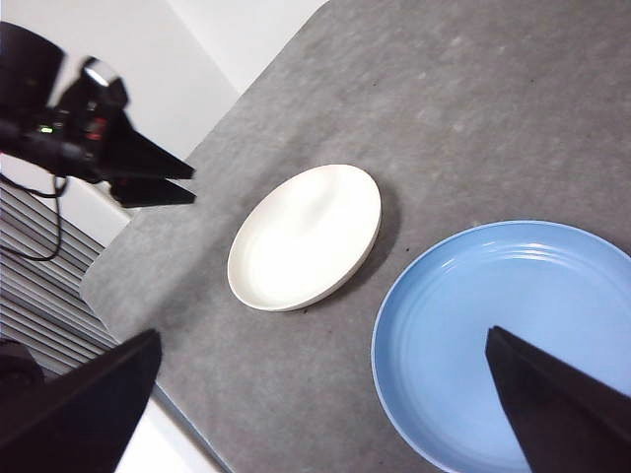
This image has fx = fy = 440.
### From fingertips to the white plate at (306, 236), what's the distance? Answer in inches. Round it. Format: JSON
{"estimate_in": 16}

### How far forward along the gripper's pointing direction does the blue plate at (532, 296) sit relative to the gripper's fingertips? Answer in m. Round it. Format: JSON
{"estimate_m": 0.20}

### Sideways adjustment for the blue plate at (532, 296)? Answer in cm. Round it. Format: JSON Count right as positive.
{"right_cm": 16}

